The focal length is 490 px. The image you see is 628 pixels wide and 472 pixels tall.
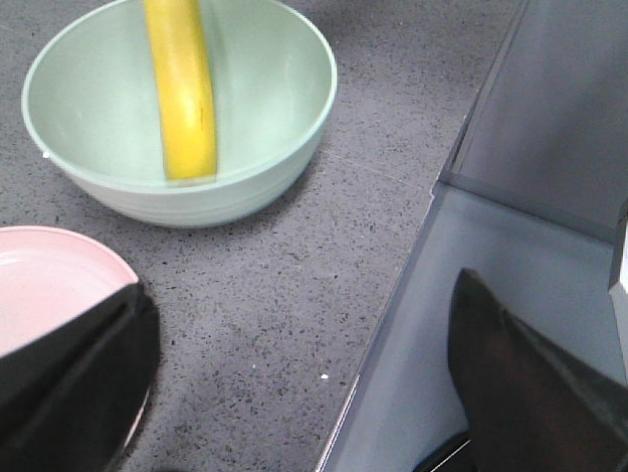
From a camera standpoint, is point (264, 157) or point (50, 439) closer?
point (50, 439)

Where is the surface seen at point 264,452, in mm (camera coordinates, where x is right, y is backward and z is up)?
(-28, -284, -121)

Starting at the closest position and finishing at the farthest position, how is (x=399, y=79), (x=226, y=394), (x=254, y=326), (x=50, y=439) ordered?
(x=50, y=439)
(x=226, y=394)
(x=254, y=326)
(x=399, y=79)

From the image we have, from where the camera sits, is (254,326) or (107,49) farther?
(107,49)

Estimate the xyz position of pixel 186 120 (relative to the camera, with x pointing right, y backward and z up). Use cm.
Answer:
(-8.8, -33.8, 8.0)

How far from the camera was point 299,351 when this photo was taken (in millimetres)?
315

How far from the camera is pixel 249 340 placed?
31.8 centimetres

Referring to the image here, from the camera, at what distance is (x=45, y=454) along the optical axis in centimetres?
7.3

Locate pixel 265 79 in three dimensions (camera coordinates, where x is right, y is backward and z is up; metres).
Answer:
(-0.039, -0.391, 0.126)

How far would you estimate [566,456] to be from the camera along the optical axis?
2.92 inches

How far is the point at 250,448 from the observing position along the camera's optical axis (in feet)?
0.935

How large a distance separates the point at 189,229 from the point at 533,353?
30.8 centimetres

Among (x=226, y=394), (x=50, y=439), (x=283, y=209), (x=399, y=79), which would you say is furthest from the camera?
(x=399, y=79)

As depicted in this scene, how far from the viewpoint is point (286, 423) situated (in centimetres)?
29.2

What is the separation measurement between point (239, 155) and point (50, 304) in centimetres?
16.9

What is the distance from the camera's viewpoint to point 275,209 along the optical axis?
372mm

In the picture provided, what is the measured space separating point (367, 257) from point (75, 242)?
19.8 centimetres

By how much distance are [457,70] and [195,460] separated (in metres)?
0.392

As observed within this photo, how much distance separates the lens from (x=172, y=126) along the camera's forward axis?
338 millimetres

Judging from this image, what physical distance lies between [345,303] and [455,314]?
0.222 meters

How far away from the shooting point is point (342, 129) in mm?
419

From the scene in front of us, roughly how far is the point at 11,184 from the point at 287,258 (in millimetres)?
224

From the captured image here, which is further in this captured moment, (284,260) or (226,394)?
(284,260)
